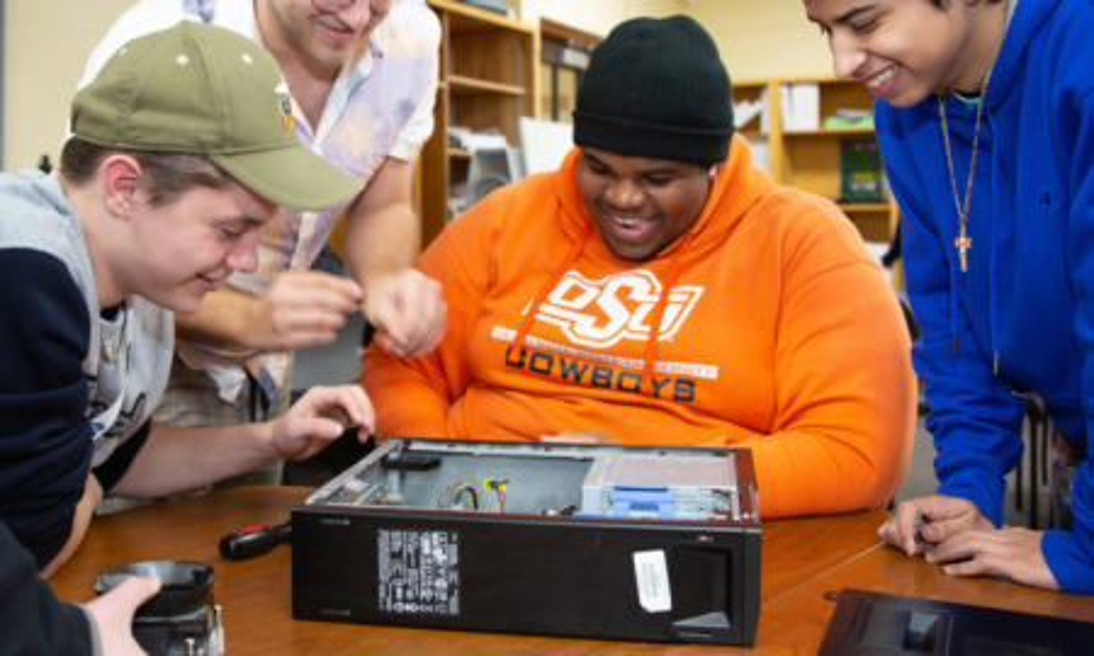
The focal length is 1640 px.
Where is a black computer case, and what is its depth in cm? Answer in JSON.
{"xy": [536, 543], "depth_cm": 130.8}
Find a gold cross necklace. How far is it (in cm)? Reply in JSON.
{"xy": [971, 171], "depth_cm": 162.8}
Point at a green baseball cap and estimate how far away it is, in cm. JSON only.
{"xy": [210, 112], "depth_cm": 148.8}
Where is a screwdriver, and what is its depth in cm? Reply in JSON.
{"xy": [254, 540], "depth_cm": 153.6}
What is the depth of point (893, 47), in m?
1.510
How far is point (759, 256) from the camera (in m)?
1.887
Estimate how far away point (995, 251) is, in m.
1.605
